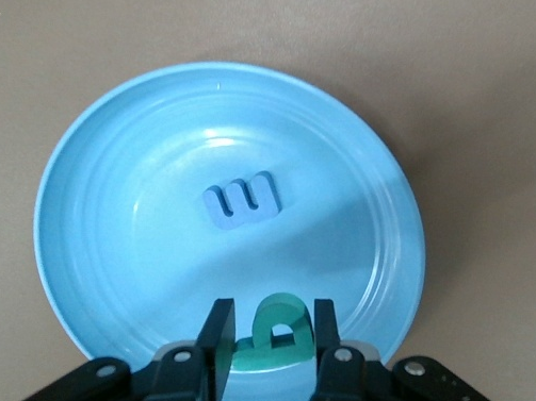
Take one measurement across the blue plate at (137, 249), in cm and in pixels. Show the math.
Physical span ≈ 19.0 cm
Edge pixels: (35, 219), (417, 208)
Span in pixels = sqrt((417 - 35)^2 + (219 - 208)^2) = 382 px
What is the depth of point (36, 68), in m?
0.21
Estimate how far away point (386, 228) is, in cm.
20.7
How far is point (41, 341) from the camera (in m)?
0.26
